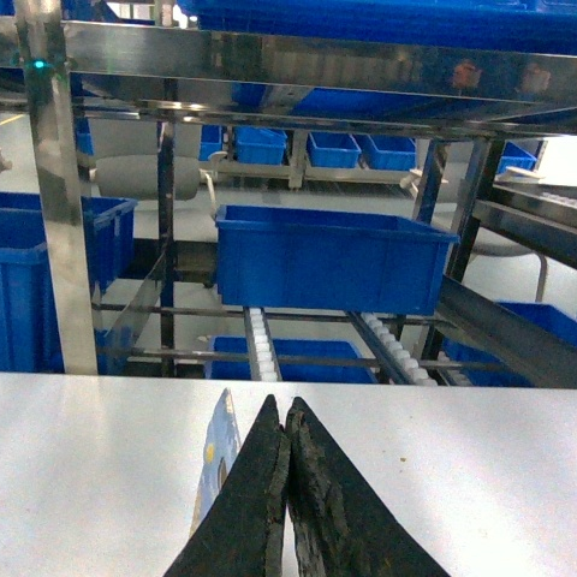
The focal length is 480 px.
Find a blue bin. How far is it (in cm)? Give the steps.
Pixel: (283, 257)
Opposite edges: (218, 254), (444, 265)
Span in the image = √((444 − 218)² + (265 − 254)²) = 226 px
Real span ≈ 44.1 cm
Depth = focal length × real span / span in the image = 480 × 44.1 / 226 = 93.7 cm
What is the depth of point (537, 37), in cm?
40.4
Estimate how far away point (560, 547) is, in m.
0.39
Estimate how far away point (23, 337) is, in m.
0.59
